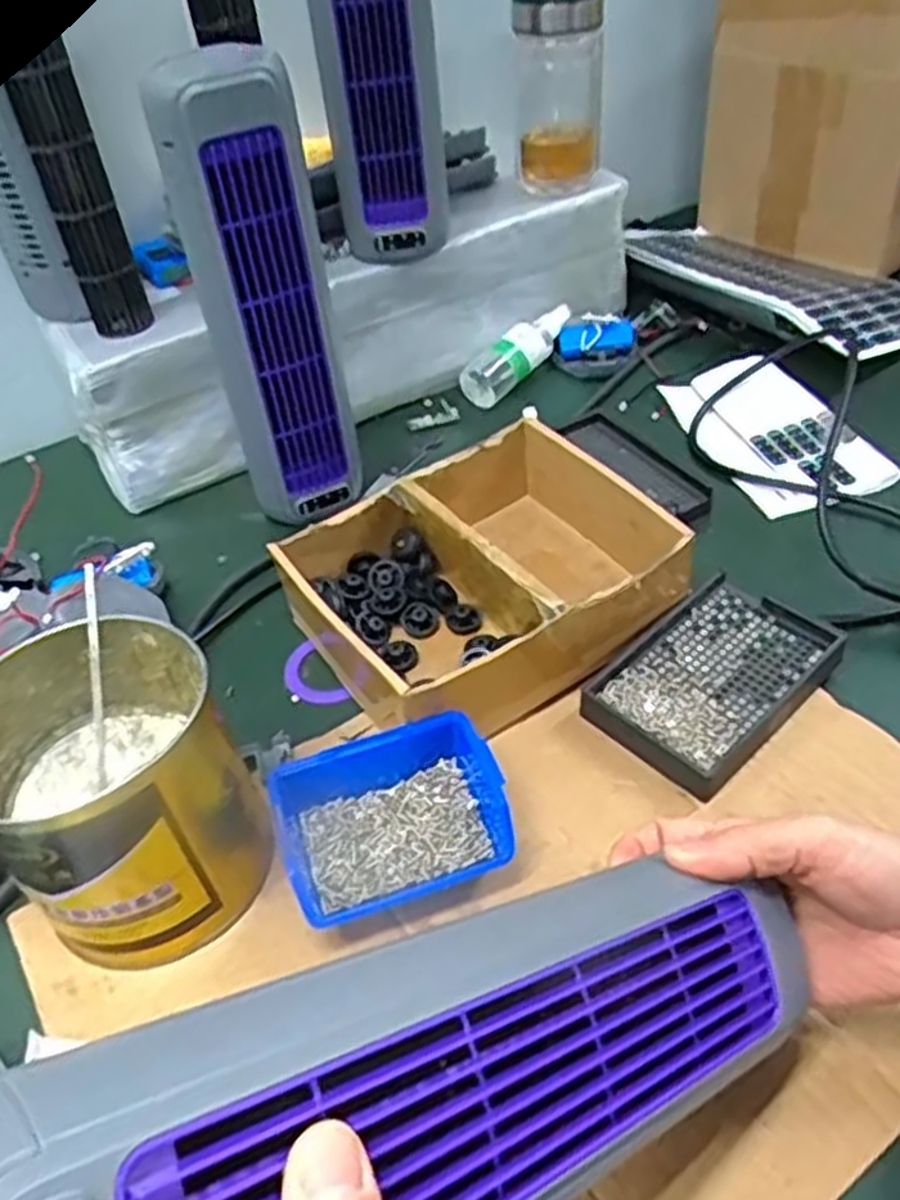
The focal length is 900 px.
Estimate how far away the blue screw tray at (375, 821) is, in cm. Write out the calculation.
Edge pixels: (281, 854), (505, 781)
Real size ≈ 12.0 cm
Size in the image = √((505 − 281)² + (854 − 781)²) = 236 px
Depth = focal length × real size / size in the image = 900 × 12.0 / 236 = 45.8 cm
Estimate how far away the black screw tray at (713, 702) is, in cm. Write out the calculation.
Edge pixels: (783, 605), (636, 756)
Real size ≈ 12.4 cm
Size in the image = √((783 − 636)² + (756 − 605)²) = 211 px
Depth = focal length × real size / size in the image = 900 × 12.4 / 211 = 52.9 cm
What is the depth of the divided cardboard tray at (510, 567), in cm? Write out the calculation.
Edge pixels: (333, 673), (662, 507)
Real size ≈ 23.1 cm
Size in the image = √((662 − 333)² + (673 − 507)²) = 369 px
Depth = focal length × real size / size in the image = 900 × 23.1 / 369 = 56.3 cm
